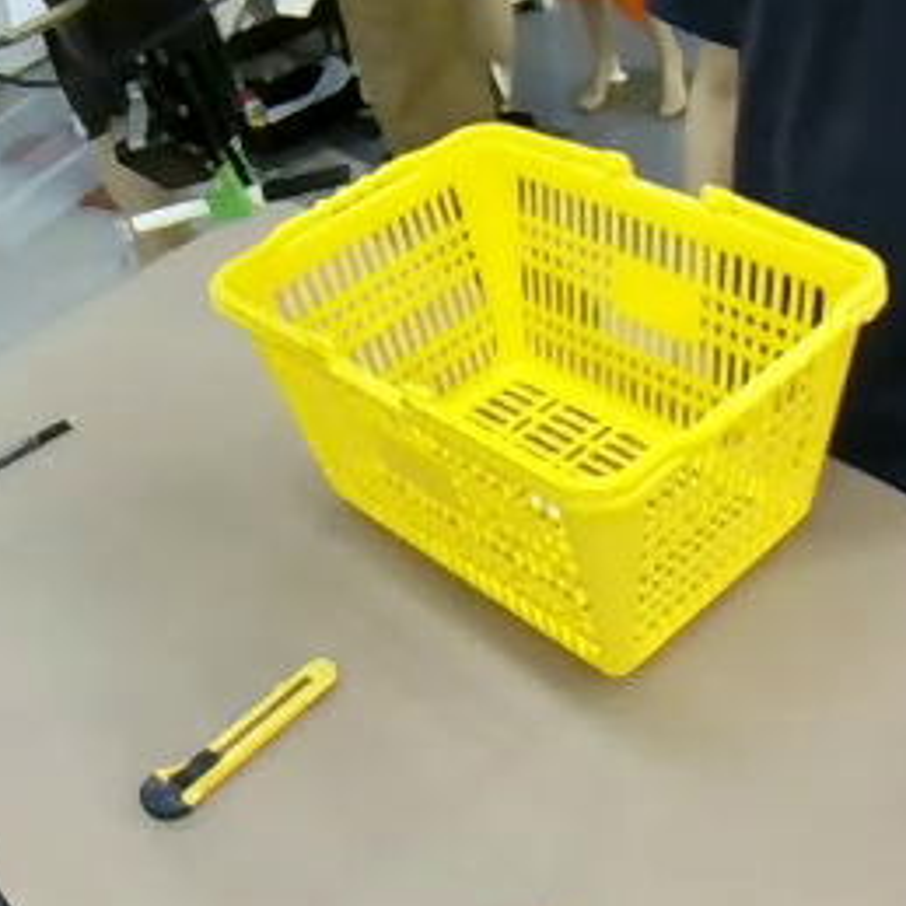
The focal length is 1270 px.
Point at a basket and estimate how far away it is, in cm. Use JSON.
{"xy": [564, 369], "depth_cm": 93.0}
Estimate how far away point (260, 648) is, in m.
0.818
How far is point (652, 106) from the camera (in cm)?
321.2
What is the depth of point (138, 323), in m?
1.130
